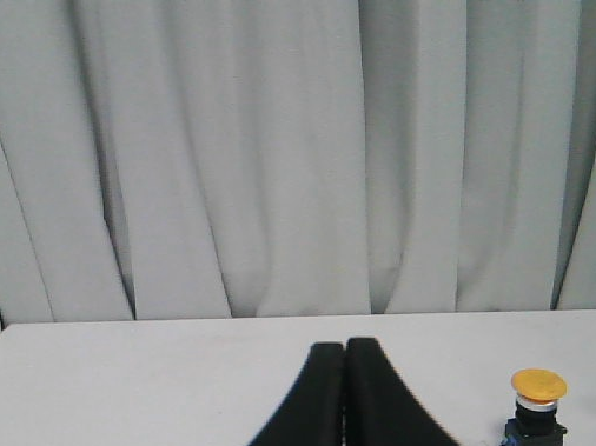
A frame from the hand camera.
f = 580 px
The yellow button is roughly 3.7 cm across.
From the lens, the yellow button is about 41.9 cm away.
